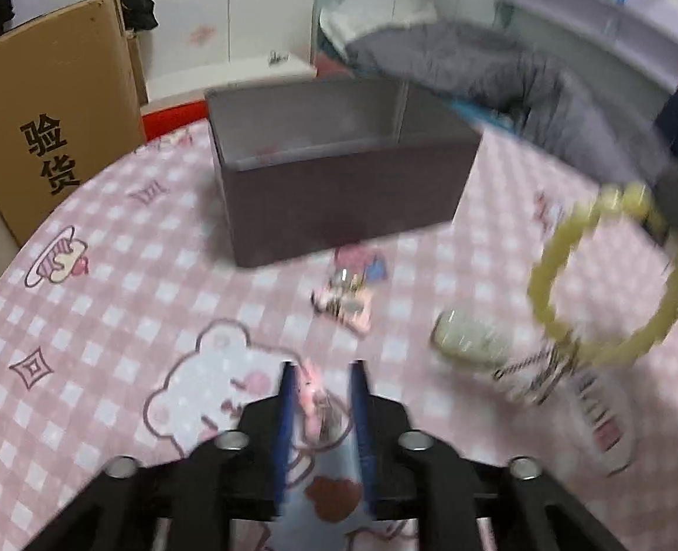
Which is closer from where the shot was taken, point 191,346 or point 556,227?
point 191,346

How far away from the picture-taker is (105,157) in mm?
724

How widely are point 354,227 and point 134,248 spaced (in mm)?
132

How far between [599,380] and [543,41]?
6.890ft

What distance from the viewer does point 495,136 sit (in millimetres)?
321

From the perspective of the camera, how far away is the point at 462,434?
144 mm

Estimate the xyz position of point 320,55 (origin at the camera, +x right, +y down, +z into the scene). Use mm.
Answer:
(-69, -951, 1363)

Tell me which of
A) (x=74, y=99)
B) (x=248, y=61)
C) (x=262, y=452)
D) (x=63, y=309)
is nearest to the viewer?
(x=262, y=452)

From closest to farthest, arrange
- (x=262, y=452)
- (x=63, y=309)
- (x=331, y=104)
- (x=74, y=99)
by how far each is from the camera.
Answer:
(x=262, y=452) < (x=63, y=309) < (x=331, y=104) < (x=74, y=99)

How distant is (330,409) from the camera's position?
14.8 centimetres

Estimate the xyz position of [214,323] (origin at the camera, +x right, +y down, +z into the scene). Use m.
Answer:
(-0.061, 0.023, 0.169)

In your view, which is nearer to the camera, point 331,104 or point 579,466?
point 579,466

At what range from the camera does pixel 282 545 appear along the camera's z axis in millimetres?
108

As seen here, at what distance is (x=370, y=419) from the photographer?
85mm

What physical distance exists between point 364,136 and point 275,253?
13.0 cm

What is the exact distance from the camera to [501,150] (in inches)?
12.00

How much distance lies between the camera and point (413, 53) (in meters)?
1.12

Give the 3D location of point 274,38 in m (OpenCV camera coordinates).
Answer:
(-0.265, -1.023, 1.301)

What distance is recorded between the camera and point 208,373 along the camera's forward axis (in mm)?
152

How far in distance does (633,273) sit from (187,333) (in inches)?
12.72

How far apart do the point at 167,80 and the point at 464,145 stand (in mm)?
1383

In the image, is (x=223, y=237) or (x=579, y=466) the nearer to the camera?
(x=579, y=466)

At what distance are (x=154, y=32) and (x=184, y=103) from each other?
41.0cm
